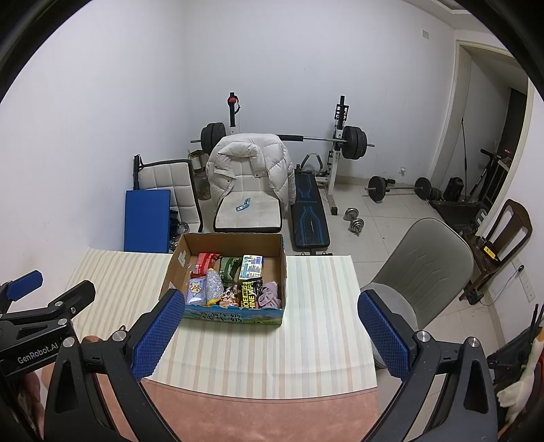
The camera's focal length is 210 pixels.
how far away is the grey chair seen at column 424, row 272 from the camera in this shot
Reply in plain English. The z-distance from the camera to the grey chair seen at column 424, row 272 is 72.0 centimetres.
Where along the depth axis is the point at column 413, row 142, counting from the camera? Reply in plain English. The camera depth at the point at column 413, row 142 is 183.9 centimetres.
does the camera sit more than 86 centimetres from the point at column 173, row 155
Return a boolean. True
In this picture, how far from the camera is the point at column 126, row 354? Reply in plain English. The camera's distance to the point at column 126, row 354 comes out to 5.7 centimetres.
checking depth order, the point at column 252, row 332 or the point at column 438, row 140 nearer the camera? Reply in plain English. In this photo, of the point at column 252, row 332 and the point at column 438, row 140, the one closer to the camera is the point at column 252, row 332.
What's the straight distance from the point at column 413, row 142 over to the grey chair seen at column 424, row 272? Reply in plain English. Measured point to point, the point at column 413, row 142 and the grey chair seen at column 424, row 272 are 189.9 centimetres apart.
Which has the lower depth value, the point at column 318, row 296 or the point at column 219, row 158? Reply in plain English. The point at column 318, row 296 and the point at column 219, row 158 differ in depth, and the closer of them is the point at column 318, row 296.
